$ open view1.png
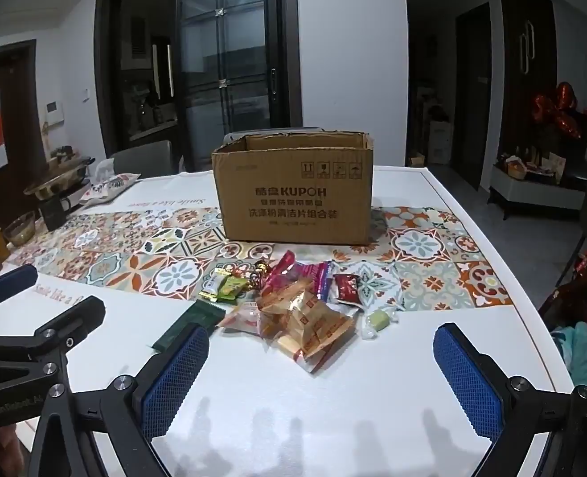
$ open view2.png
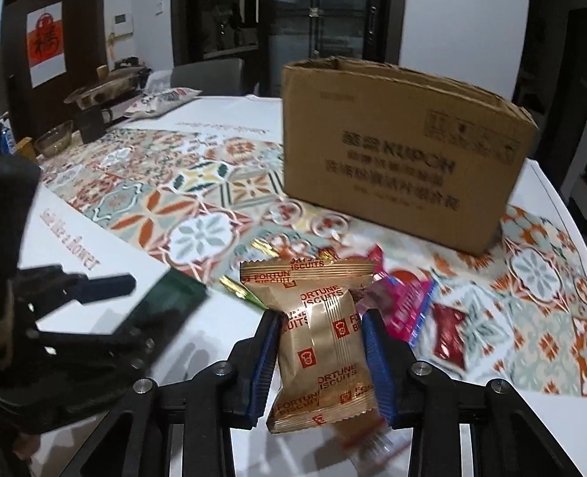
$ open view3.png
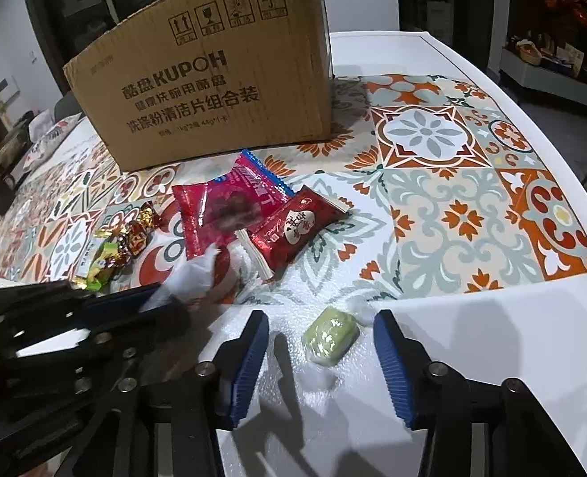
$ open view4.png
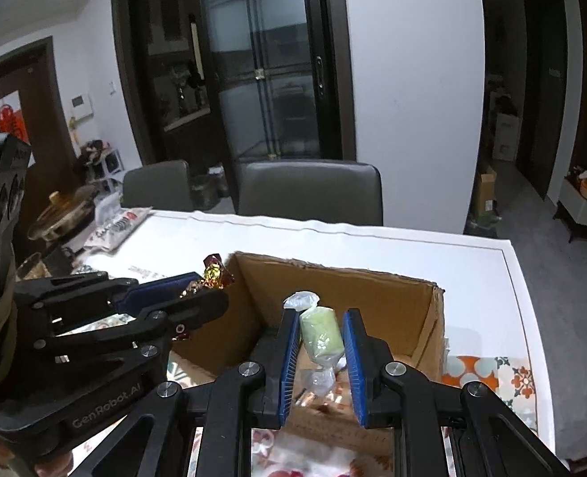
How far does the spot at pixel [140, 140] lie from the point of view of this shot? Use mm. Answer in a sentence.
The depth is 1674 mm.
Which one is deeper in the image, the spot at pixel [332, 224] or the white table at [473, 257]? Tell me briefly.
Probably the spot at pixel [332, 224].
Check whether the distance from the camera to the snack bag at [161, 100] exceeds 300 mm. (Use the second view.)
yes
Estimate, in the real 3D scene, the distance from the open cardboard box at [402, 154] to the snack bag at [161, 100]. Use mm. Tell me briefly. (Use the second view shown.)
709 mm or so.
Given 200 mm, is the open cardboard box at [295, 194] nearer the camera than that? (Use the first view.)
no
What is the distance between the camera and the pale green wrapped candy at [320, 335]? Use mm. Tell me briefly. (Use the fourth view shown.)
Maybe 113 mm.
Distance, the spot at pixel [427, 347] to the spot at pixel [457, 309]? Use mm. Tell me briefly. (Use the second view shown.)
Around 37 mm, point to point.
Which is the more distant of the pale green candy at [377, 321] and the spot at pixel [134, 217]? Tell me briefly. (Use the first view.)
Looks like the spot at pixel [134, 217].
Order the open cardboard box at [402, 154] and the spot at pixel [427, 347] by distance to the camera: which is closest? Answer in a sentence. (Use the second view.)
I'd say the spot at pixel [427, 347].
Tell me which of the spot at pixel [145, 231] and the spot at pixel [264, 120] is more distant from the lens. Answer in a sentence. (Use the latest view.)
That would be the spot at pixel [264, 120].
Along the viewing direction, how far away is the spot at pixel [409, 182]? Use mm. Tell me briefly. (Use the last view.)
Roughly 1230 mm from the viewpoint.
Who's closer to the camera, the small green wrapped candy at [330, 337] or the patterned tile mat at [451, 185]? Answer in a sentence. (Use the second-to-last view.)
Pretty sure it's the small green wrapped candy.
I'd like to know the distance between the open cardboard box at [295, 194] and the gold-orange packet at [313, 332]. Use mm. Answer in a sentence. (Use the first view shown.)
I'd say 204 mm.
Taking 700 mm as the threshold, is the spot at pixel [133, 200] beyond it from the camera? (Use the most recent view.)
yes
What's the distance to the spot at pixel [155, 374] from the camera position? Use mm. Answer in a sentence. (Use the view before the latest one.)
The spot at pixel [155, 374] sits about 130 mm away.
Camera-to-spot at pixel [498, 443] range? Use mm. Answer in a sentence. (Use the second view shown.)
It's roughly 37 mm from the lens.
